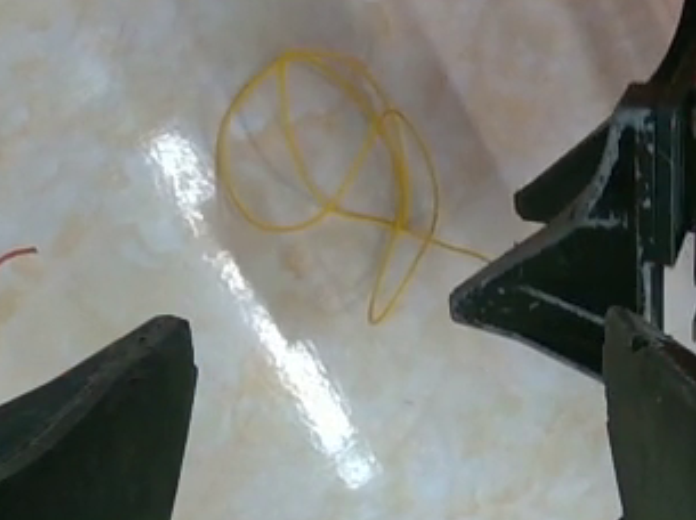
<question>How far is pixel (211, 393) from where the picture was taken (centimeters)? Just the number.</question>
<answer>35.1</answer>
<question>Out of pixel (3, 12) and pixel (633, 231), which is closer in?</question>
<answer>pixel (633, 231)</answer>
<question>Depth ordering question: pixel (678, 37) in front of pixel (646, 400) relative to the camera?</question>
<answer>no</answer>
